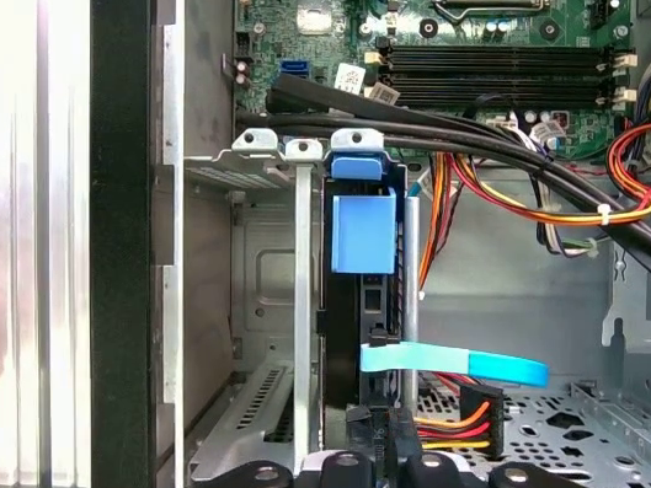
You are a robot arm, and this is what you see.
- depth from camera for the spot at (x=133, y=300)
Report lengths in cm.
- Around 15.1cm.
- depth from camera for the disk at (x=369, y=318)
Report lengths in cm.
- Around 16.8cm.
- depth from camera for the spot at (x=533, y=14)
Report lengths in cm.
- Around 29.1cm.
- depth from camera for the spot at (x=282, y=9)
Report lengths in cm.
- Around 30.2cm.
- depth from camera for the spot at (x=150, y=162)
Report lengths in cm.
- Around 15.1cm.
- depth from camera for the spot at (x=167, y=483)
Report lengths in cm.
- Around 16.0cm.
